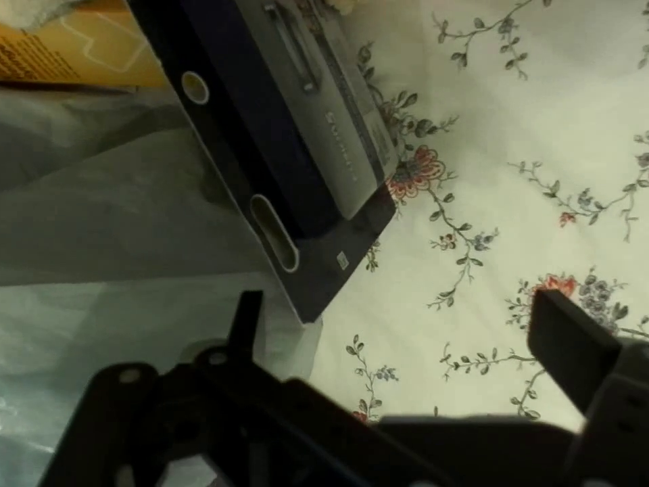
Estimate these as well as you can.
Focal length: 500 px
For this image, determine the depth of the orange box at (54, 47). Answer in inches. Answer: Estimated at 8.4 in.
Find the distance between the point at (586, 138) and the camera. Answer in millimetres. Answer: Maybe 265 mm.
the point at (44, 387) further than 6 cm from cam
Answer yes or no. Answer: Yes.
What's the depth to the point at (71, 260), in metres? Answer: Roughly 0.154 m.
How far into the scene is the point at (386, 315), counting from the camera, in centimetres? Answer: Estimated at 29.9 cm.
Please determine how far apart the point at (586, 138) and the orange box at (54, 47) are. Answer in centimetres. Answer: approx 26.2 cm
